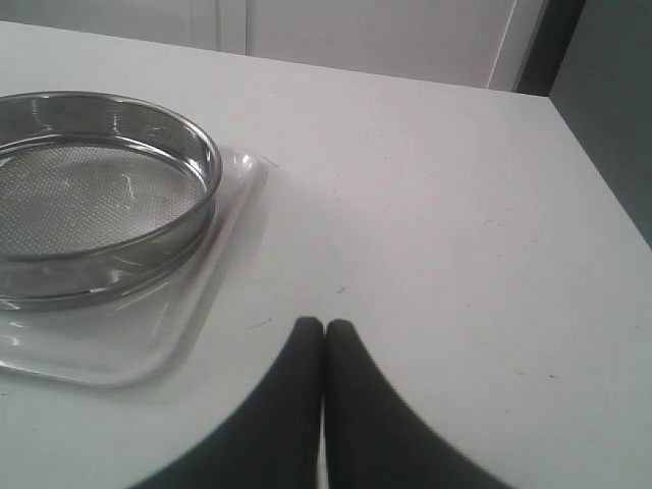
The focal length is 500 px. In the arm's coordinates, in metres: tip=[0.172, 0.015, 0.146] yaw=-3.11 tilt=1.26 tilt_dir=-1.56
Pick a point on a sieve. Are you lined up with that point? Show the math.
Sieve: pixel (109, 177)
Spot straight below the gripper: below the image
Error right in the image ≈ -0.163 m
Error up in the image ≈ 0.269 m
Image right, in the arm's axes = (cos(yaw), sin(yaw)) = (cos(-3.11), sin(-3.11)) = (-1.000, -0.032)
Image up, in the arm's axes = (-sin(yaw), cos(yaw)) = (0.032, -1.000)
Move = error right × image right + error up × image up = -0.163 × (-1.000, -0.032) + 0.269 × (0.032, -1.000) = (0.172, -0.264) m
Target = tip + move = (0.172, 0.015) + (0.172, -0.264) = (0.344, -0.249) m
Length of the move = √(0.172² + (-0.264)²) = 0.315 m
Lined up (within 0.02 m)? 0.315 ≥ 0.02, so no
